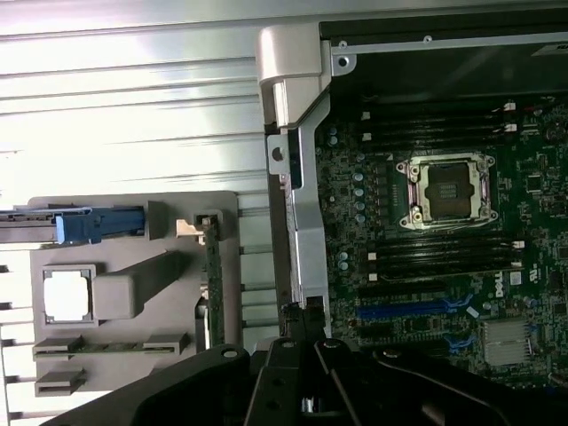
Question: Estimate depth: the gpu at (211, 274).
Answer: Roughly 29.6 centimeters.

Question: What is the distance between the camera and the motherboard at (426, 267)?
Answer: Roughly 35.3 centimeters.

Question: How far back from the lens is the spot at pixel (286, 407)?
Answer: Roughly 7.5 centimeters.

Question: Along the viewing direction, how far away is the spot at pixel (22, 45)?
Answer: Roughly 36.2 centimeters.

Question: From the camera, how far is the spot at pixel (491, 71)?
Answer: Roughly 27.7 centimeters.

